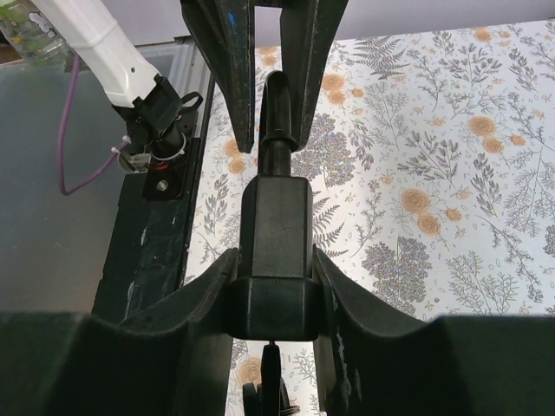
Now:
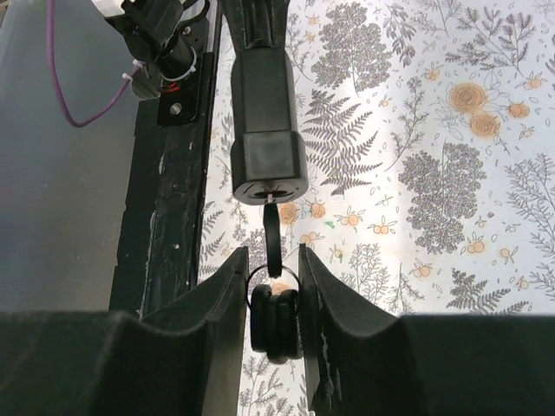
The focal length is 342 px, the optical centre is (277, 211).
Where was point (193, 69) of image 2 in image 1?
[182, 152]
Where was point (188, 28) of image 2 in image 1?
[179, 115]
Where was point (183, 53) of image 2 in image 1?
[174, 137]
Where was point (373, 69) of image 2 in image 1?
[340, 170]
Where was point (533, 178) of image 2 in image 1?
[467, 271]
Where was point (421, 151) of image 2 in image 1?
[380, 242]
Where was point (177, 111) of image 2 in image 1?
[163, 188]
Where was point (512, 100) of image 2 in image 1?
[449, 206]
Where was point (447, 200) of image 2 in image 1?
[401, 286]
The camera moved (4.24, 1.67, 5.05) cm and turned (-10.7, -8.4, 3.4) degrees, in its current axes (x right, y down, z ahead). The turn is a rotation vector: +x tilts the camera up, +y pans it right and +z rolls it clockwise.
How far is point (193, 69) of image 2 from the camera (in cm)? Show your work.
In image 1: (182, 152)
Lens distortion: small
Without the rotation = (182, 152) rotated by (10.7, 8.4, -3.4) degrees = (226, 91)
Disparity in x = 226 - 193 = 33 px
Pixels from centre = 226 - 277 = -51 px
Depth = (focal length * move right - pixels from centre * move ahead) / disparity = (342 * 4.24 - (-51) * 5.05) / 33 = (1450.08 - (-257.55)) / 33 = 1707.63 / 33 = 51.7 cm
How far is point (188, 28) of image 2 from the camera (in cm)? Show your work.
In image 1: (179, 115)
Lens distortion: small
Without the rotation = (179, 115) rotated by (10.7, 8.4, -3.4) degrees = (219, 51)
Disparity in x = 219 - 188 = 31 px
Pixels from centre = 219 - 277 = -58 px
Depth = (focal length * move right - pixels from centre * move ahead) / disparity = (342 * 4.24 - (-58) * 5.05) / 31 = (1450.08 - (-292.9)) / 31 = 1742.98 / 31 = 56.2 cm
